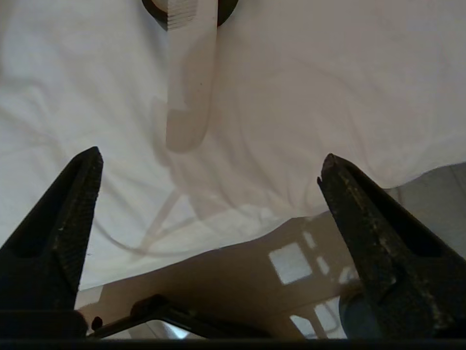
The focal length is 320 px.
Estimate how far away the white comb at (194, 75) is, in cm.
17.5
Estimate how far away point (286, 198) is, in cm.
20.2
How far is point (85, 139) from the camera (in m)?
0.210
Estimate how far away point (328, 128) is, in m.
0.178
